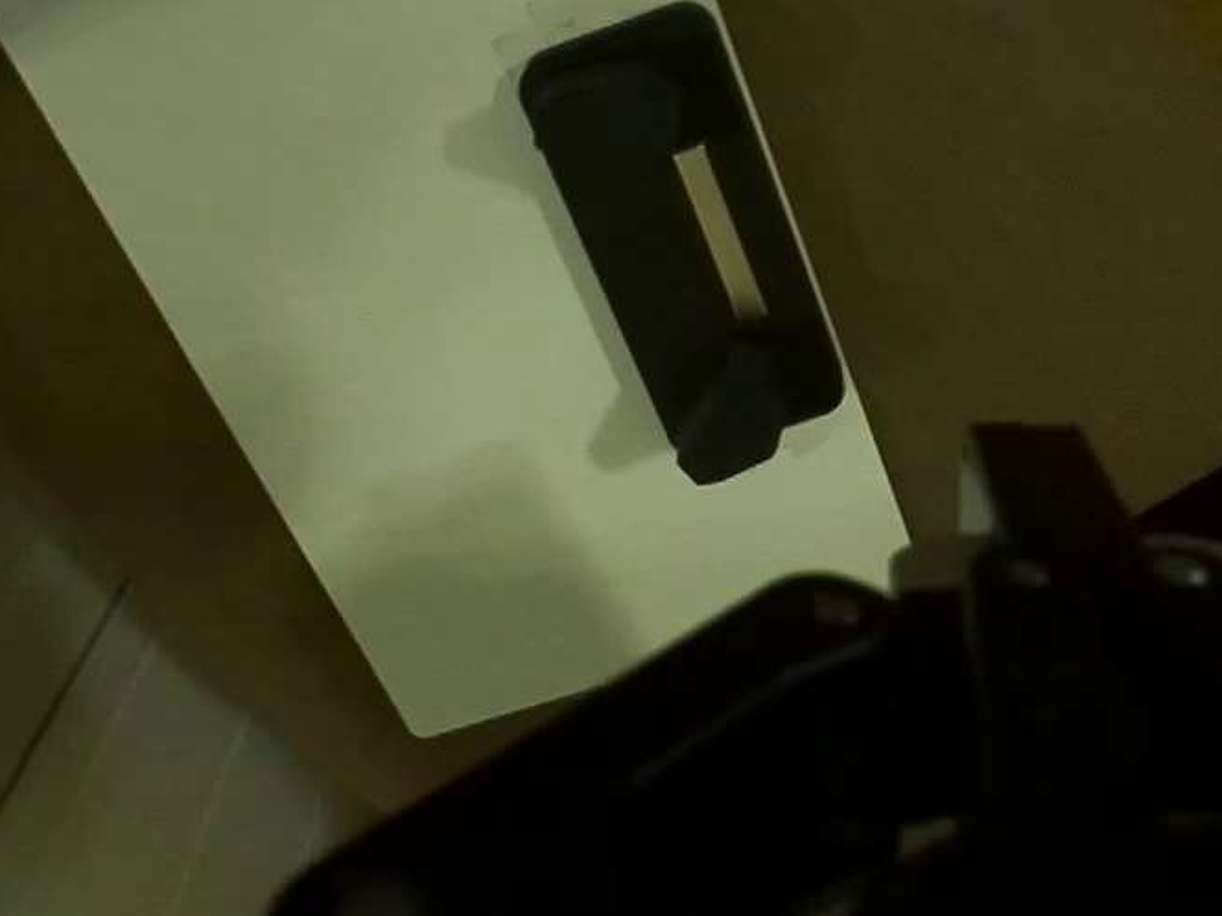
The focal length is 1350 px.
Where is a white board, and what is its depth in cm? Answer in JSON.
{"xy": [273, 30], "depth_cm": 38.4}
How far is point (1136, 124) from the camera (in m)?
0.419
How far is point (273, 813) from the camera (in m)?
0.771
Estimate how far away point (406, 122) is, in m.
0.397
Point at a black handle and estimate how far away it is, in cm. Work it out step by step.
Position in the image: (633, 100)
Endpoints: (606, 28), (765, 459)
Apparent size = √((765 − 606)² + (459 − 28)²) = 459 px
Physical size ≈ 13.3 cm
Distance from the camera = focal length × physical size / apparent size = 1350 × 13.3 / 459 = 39.1 cm
